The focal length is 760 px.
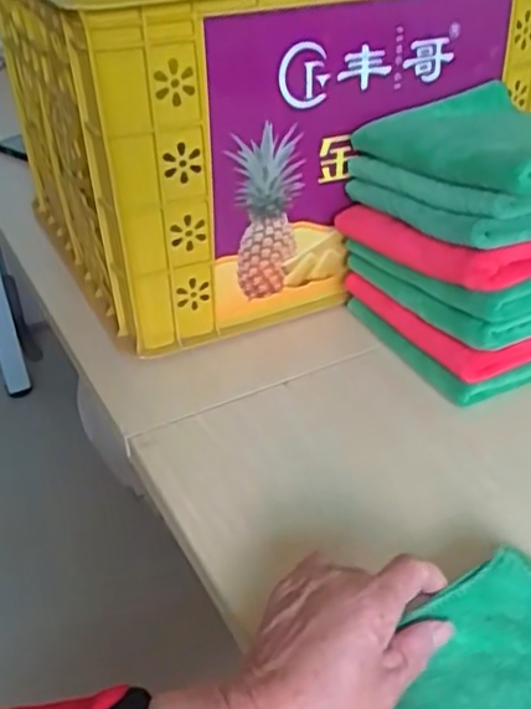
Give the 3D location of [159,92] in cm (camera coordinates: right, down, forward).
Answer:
(-7.6, -18.8, 54.6)

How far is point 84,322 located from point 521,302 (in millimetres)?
376

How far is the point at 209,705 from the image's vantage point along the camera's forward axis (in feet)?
1.140

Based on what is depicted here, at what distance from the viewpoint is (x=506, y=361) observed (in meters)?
0.591

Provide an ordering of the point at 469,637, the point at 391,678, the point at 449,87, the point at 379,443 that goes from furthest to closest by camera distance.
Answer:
the point at 449,87 > the point at 379,443 > the point at 469,637 > the point at 391,678

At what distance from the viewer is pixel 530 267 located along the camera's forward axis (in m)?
0.556

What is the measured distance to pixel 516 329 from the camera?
0.577 metres

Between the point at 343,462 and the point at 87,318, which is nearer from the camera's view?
the point at 343,462

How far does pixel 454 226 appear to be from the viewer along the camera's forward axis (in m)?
0.551

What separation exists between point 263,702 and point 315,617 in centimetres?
4.5

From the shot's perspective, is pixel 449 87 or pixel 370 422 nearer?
pixel 370 422

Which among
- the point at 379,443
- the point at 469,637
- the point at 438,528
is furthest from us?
the point at 379,443

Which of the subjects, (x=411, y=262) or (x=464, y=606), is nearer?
(x=464, y=606)

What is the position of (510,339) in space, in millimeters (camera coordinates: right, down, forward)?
(191, -12, 579)

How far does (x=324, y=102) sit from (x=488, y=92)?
0.162 m

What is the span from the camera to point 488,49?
679 mm

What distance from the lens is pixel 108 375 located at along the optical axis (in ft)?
2.111

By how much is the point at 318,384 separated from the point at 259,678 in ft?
1.001

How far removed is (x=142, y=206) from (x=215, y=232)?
6.5 centimetres

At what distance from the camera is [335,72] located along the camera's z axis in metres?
0.600

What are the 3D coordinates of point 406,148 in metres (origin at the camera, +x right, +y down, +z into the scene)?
(0.111, -0.162, 0.588)

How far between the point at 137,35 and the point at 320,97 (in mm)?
161

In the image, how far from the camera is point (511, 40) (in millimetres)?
686
